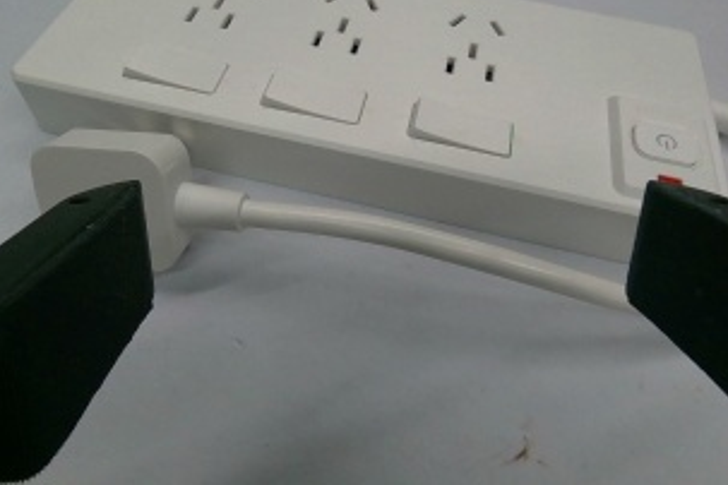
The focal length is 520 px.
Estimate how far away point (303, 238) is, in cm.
15.9
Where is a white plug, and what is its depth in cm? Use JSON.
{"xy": [82, 166], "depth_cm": 12.9}
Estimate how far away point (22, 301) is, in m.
0.06
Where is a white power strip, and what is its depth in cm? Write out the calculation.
Location: (376, 90)
Opposite edges: (59, 17), (718, 161)
Span in pixels = sqrt((718 - 59)^2 + (161 - 17)^2) = 675 px
Actual span: about 21.2 cm
Depth = focal length * actual span / span in pixels = 520 * 21.2 / 675 = 16.3 cm
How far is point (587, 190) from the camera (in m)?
0.14
